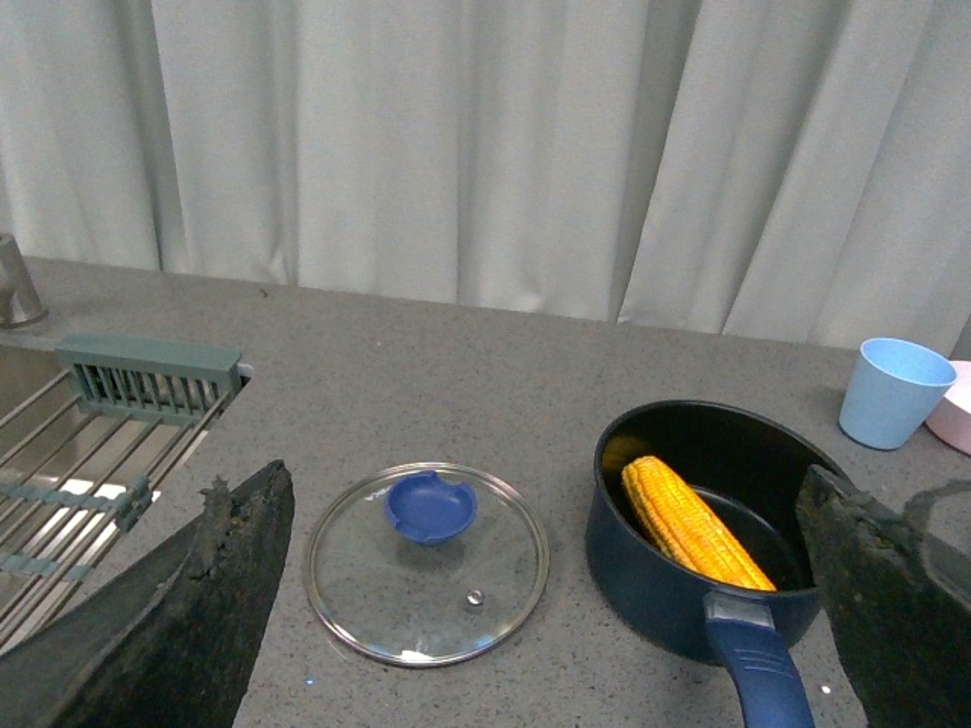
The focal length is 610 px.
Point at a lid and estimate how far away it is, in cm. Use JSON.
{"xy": [427, 599], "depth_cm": 39.2}
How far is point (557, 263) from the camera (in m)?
0.690
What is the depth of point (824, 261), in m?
0.647
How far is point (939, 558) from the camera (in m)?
0.074
